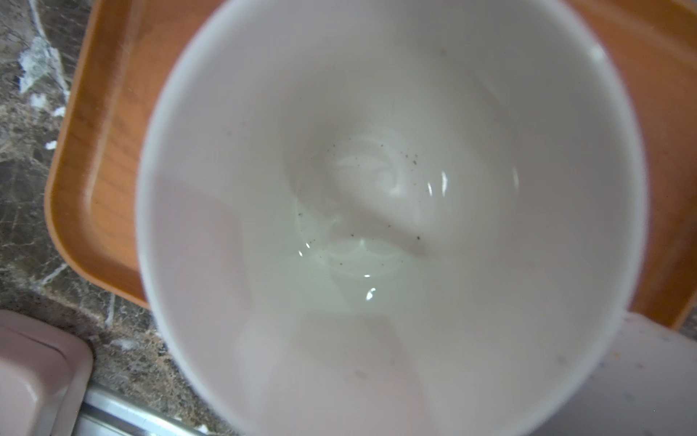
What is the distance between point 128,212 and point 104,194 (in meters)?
0.015

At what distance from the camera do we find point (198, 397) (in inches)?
5.79

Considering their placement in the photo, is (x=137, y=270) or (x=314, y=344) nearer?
(x=314, y=344)

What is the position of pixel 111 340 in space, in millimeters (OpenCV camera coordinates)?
(-139, 67, 145)

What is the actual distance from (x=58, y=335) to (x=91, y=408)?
0.049 meters

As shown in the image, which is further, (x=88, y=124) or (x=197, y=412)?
(x=197, y=412)

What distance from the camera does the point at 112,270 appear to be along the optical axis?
0.131 metres

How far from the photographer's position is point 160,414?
15.0cm

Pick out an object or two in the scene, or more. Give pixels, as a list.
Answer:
- speckled white cup [465, 305]

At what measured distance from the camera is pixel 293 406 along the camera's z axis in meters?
0.063

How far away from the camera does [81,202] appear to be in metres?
0.129

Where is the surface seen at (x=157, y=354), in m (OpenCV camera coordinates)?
(-0.112, 0.076, 0.145)

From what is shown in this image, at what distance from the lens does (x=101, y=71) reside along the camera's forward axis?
0.118 metres

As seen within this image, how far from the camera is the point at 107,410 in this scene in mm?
150

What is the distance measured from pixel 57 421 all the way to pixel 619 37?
0.338 meters

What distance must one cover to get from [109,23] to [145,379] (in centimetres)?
17.9

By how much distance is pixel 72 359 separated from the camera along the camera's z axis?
0.438 ft

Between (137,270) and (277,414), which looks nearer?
(277,414)
